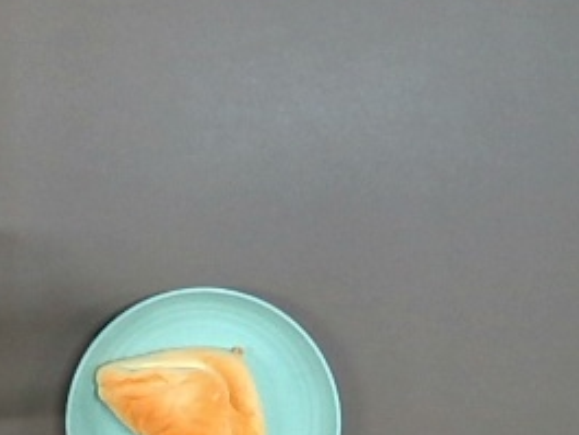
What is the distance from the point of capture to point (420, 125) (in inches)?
25.55

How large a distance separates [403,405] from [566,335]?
134 millimetres

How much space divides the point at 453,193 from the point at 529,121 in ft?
0.26

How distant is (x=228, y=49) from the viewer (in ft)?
2.05

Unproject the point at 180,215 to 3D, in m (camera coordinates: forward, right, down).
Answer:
(0.625, -0.082, -0.002)

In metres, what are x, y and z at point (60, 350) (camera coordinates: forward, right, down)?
(0.616, -0.172, 0.100)

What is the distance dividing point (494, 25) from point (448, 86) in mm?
57

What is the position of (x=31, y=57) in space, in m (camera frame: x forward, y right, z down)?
(0.604, -0.191, -0.119)

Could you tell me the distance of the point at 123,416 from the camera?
1.941 feet

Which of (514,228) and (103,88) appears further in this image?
(514,228)

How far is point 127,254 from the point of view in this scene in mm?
620

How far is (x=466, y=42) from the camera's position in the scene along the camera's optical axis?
65.2 centimetres

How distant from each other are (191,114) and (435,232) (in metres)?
0.20

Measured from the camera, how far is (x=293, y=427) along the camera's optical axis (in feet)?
2.08

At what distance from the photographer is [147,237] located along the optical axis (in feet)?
2.04

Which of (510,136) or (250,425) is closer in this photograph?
(250,425)

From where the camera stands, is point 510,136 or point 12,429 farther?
point 510,136

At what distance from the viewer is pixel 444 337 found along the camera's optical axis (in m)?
0.66

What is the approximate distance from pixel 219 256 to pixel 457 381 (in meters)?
0.20

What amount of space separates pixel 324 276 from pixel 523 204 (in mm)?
158

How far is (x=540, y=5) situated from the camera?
659 millimetres
